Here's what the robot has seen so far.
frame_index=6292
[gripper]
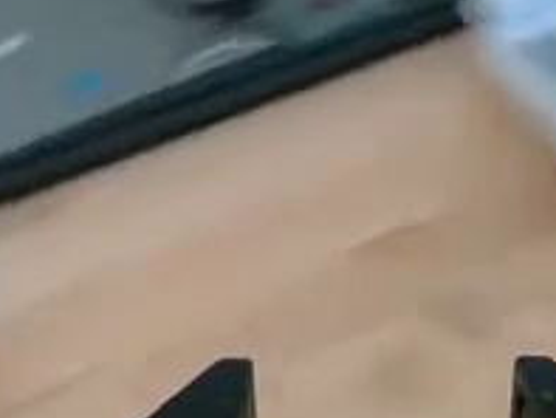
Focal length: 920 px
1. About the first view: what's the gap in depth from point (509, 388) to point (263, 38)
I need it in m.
1.673 m
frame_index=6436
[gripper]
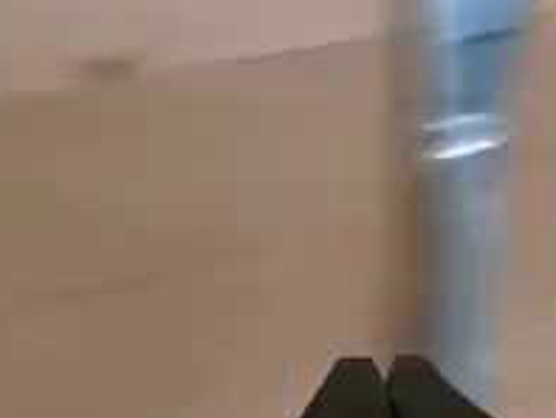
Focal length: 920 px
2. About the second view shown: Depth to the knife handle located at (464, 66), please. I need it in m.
0.139 m
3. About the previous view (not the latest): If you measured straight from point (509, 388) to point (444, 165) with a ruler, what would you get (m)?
0.469 m
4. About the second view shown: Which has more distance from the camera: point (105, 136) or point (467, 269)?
point (467, 269)
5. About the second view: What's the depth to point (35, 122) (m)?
0.116 m
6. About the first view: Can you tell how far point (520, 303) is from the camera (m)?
0.507 m
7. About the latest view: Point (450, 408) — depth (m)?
0.088 m
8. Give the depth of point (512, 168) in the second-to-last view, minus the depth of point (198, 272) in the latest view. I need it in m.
0.430 m
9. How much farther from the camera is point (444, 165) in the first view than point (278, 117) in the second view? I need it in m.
0.428 m
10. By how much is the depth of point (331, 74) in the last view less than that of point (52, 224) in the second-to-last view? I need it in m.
0.386 m
